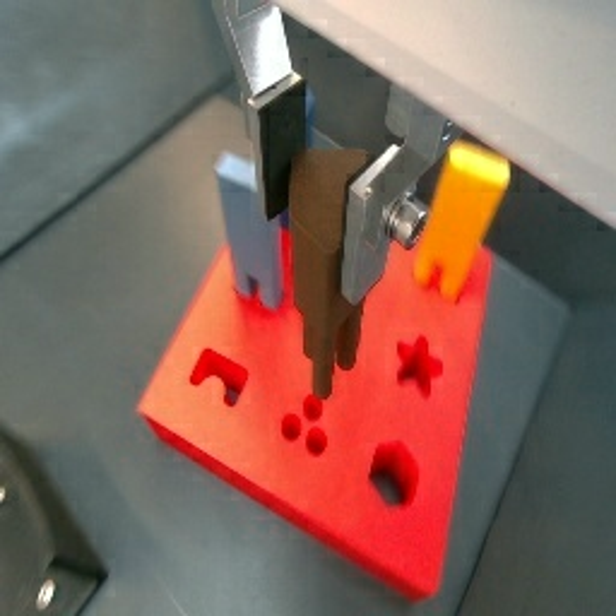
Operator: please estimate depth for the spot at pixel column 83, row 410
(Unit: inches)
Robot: 13.2
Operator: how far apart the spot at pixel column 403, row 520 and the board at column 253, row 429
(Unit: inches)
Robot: 4.5
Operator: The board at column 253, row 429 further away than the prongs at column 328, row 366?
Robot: yep
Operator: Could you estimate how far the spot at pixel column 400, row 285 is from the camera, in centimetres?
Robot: 33.4
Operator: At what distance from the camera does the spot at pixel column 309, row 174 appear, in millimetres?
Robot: 139
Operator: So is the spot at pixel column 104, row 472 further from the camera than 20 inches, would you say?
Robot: nope
